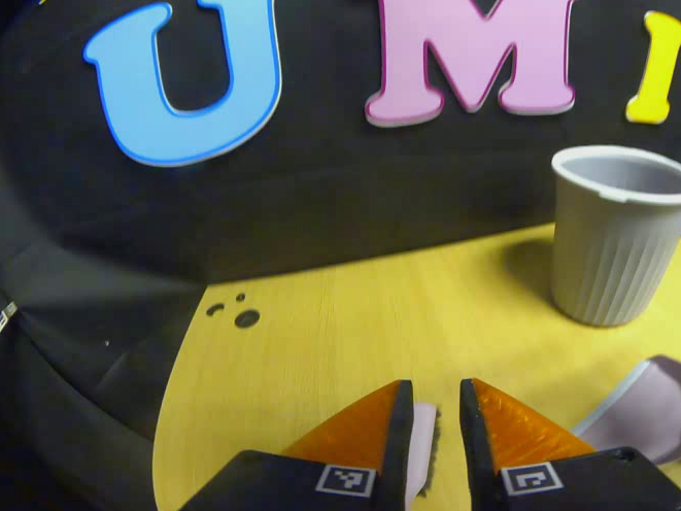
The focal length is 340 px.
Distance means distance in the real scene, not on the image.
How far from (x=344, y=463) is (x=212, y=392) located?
1.430 ft

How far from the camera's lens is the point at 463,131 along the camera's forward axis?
410 millimetres

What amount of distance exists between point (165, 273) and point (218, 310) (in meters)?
0.129

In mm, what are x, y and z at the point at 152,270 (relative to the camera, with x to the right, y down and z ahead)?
(-360, 36, 553)

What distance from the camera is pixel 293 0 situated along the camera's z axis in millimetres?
291

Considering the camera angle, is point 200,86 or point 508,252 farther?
point 508,252

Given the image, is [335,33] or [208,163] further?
[208,163]

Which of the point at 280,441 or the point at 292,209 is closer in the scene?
the point at 280,441

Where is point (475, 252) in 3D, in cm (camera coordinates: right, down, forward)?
(23.7, -0.4, 54.7)

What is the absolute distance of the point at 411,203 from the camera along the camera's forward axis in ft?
1.611

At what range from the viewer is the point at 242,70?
13.60 inches

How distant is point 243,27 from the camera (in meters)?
0.307

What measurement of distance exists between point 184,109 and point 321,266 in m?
0.363

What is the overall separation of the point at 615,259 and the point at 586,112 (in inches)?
11.53

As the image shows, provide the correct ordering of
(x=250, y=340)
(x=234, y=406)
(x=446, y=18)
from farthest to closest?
(x=250, y=340) → (x=234, y=406) → (x=446, y=18)

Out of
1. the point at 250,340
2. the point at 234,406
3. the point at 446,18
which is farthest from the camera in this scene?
the point at 250,340

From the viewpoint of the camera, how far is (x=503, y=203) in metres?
0.491

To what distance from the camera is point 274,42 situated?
326mm

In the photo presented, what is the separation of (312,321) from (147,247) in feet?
1.081

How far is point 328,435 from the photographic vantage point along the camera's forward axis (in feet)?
0.332

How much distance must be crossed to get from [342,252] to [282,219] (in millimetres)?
120

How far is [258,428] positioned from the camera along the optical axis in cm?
37.3

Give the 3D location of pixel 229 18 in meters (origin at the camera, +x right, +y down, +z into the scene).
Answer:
(-0.169, -0.324, 0.296)
